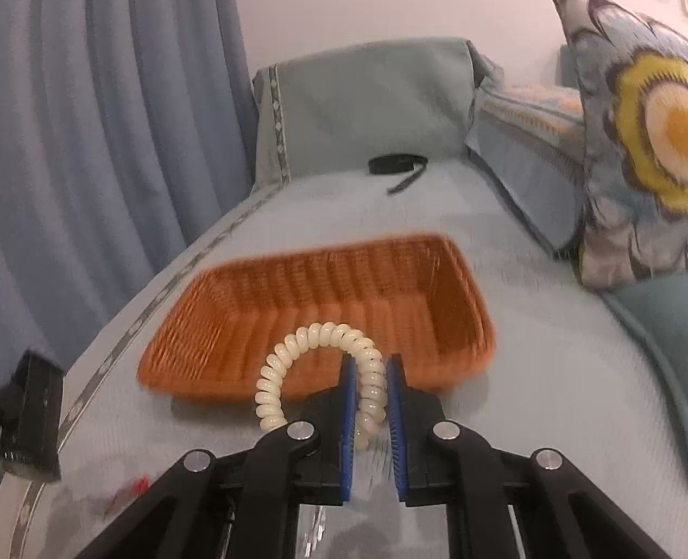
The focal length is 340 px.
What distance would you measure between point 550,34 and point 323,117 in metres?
0.981

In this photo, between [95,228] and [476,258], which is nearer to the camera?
[476,258]

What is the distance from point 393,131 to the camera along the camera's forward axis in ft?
3.359

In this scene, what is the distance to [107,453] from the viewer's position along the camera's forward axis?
242mm

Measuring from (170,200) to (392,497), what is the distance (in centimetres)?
85.2

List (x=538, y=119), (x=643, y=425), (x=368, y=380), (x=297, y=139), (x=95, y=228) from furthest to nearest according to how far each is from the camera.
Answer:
(x=297, y=139)
(x=95, y=228)
(x=538, y=119)
(x=643, y=425)
(x=368, y=380)

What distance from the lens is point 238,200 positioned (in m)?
1.140

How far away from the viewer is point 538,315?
31.3 cm

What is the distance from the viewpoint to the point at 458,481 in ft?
0.199

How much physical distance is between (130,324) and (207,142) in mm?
725

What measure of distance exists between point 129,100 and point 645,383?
104.4cm

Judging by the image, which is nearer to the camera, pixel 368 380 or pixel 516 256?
pixel 368 380

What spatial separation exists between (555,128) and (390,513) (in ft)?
1.852

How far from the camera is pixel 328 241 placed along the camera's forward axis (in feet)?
1.837

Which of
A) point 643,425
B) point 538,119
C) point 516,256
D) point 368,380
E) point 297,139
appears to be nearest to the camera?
point 368,380

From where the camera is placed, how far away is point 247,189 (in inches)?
47.40

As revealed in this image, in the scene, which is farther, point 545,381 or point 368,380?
point 545,381

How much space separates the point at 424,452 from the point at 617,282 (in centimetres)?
37.0

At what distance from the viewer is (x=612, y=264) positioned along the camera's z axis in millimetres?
288

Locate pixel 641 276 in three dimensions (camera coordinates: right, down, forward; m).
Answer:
(0.329, -0.006, 0.263)

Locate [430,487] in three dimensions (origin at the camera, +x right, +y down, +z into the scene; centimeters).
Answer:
(1.8, 4.6, 6.2)

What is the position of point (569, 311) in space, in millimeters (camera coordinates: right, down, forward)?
(249, 34, 309)

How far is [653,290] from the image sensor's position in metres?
0.243
